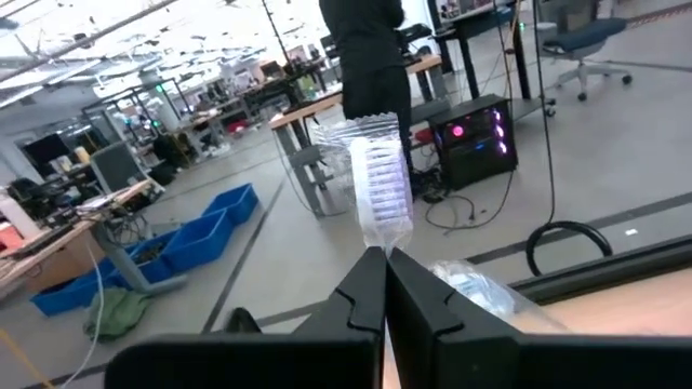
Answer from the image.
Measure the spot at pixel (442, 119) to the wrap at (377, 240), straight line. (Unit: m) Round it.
2.2 m
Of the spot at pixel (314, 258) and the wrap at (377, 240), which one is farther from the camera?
the spot at pixel (314, 258)
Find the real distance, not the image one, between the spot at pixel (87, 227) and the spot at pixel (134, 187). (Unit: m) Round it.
0.6 m
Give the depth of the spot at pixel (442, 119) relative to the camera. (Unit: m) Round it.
2.2 m
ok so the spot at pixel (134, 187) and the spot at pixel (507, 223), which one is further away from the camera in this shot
the spot at pixel (134, 187)
